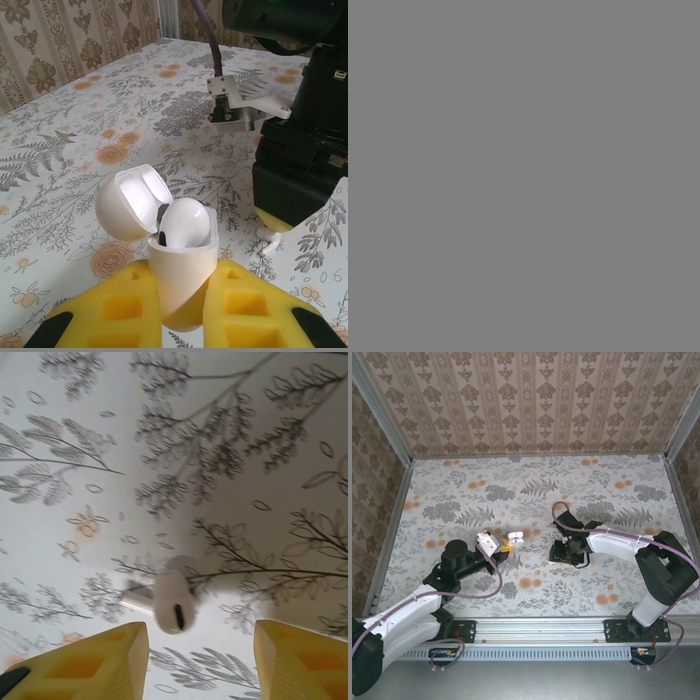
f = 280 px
Q1. For the next grasp on the loose earbud at (172, 602), shift left or shift right? Tell me briefly.
A1. Left, I think.

Q2. So how far away from us is the loose earbud at (172, 602) in this picture (inches)? Roughly is fine. Answer in a sentence.
A2. It's about 4 inches away.

